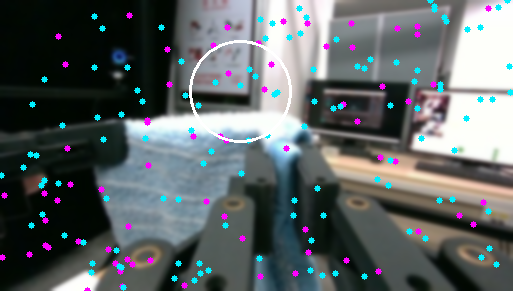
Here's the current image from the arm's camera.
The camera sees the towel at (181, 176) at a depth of 0.14 m.
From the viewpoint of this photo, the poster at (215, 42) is 1.53 m away.
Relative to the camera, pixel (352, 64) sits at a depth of 1.83 m.
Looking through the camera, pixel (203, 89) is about 1.64 m away.
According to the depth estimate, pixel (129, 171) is 0.15 m from the camera.
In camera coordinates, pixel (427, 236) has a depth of 1.19 m.
